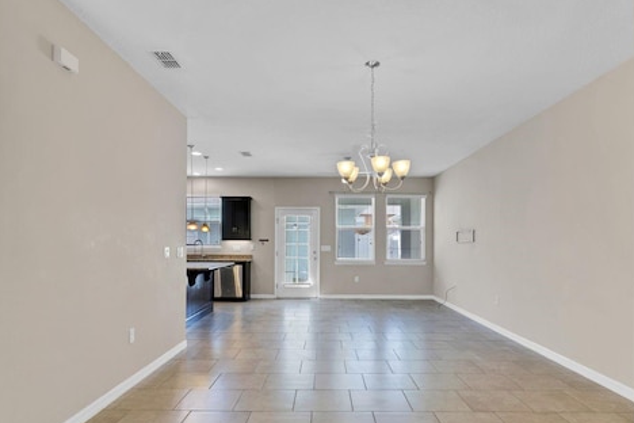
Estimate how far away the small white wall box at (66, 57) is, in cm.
245.7
